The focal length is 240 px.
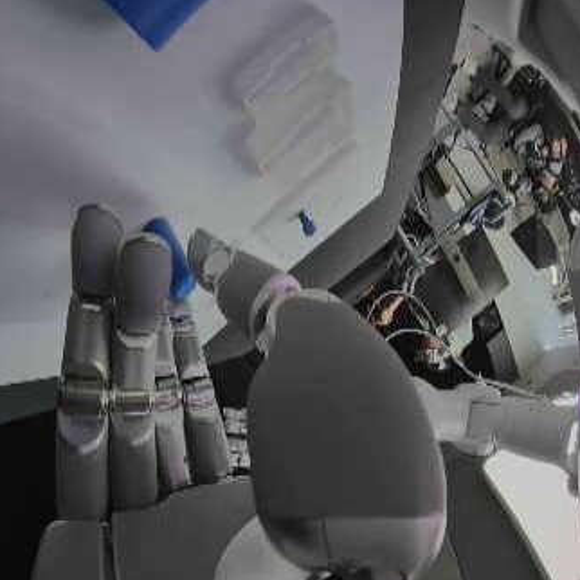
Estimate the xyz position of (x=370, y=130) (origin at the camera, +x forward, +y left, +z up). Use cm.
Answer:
(20.4, -7.5, 11.5)

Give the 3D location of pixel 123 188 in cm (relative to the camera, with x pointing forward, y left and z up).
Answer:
(10.0, 8.0, 4.5)

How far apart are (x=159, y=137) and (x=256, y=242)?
150 millimetres

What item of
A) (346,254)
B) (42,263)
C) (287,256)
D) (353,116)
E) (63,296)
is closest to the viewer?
(42,263)

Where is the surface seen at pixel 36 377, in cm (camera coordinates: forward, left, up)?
(14.5, 25.0, -6.1)

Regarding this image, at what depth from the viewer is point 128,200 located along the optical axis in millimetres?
107

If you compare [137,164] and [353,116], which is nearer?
[137,164]

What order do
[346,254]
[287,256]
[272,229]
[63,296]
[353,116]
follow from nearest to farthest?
1. [63,296]
2. [353,116]
3. [272,229]
4. [287,256]
5. [346,254]

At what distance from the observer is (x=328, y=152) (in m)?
0.194

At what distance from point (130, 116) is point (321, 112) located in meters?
0.120

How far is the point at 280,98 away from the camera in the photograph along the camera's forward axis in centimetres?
12.8

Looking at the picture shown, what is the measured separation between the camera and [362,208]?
1.160ft

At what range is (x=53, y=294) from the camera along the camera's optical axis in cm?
10.1

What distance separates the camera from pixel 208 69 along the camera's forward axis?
0.091 metres

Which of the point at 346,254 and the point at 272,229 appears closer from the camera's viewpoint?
the point at 272,229

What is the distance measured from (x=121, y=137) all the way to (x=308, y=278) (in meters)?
0.443

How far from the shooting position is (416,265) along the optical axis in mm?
1178

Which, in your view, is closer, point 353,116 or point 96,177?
point 96,177

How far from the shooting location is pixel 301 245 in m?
0.328

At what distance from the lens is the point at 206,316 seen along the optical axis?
0.314 meters

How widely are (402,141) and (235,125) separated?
22.9 cm

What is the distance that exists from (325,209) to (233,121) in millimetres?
171

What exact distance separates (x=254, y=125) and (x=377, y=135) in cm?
13.8
